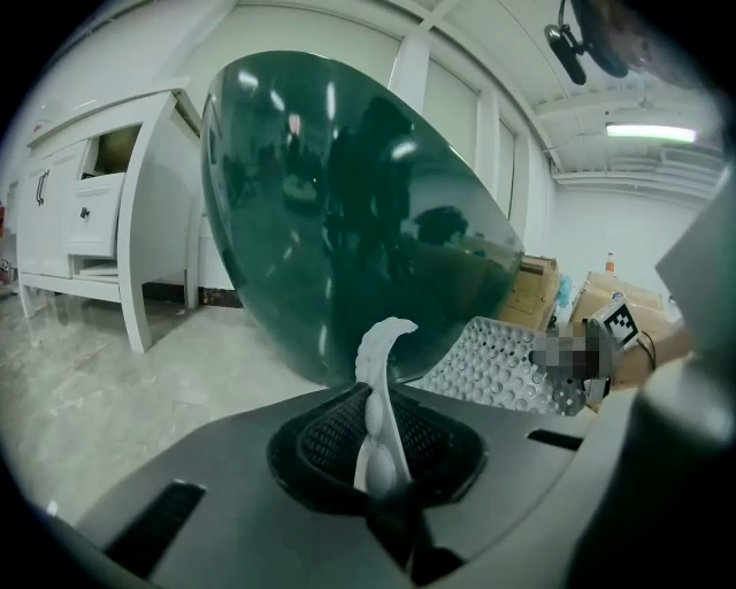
farther from viewpoint the point at (274, 364) vs the point at (215, 376) ... point at (274, 364)
the point at (505, 180) observed depth (cm) ... 155.2
depth to the point at (207, 266) (cm) ... 65.6
